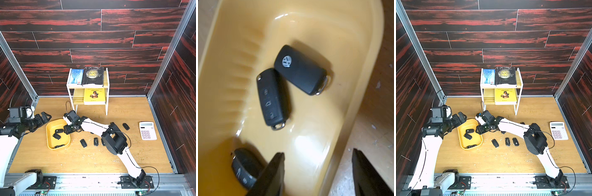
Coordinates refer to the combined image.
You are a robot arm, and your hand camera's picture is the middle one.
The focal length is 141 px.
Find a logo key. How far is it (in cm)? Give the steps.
Position in the image: (300, 70)
Edge pixels: (277, 54), (324, 87)
Size in pixels = √((324 - 277)² + (87 - 54)²) = 57 px
True size ≈ 6.7 cm
Distance = focal length × true size / size in pixels = 141 × 6.7 / 57 = 16.6 cm
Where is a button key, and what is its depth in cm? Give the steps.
Position in the image: (273, 97)
Edge pixels: (259, 101), (286, 96)
Size in pixels = √((286 - 259)² + (101 - 96)²) = 27 px
True size ≈ 3.3 cm
Distance = focal length × true size / size in pixels = 141 × 3.3 / 27 = 17.2 cm
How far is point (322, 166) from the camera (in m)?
0.152
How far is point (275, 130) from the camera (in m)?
0.172
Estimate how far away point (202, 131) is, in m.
0.165
